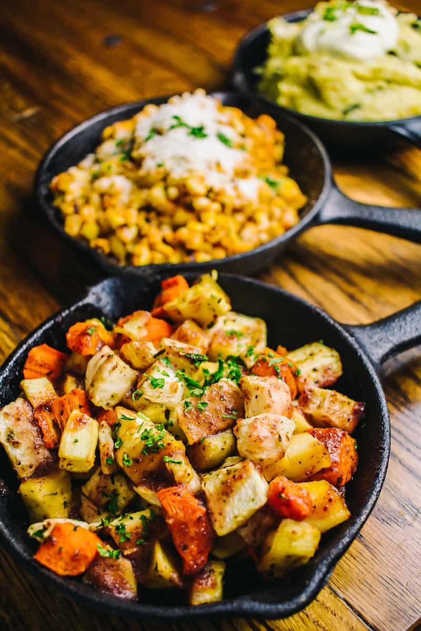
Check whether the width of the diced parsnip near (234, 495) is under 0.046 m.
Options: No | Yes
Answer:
Yes
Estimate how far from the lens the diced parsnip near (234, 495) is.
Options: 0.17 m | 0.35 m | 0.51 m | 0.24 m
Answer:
0.35 m
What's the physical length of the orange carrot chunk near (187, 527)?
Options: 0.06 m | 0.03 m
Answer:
0.03 m
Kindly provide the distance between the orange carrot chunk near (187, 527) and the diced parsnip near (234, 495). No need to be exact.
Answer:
0.02 m
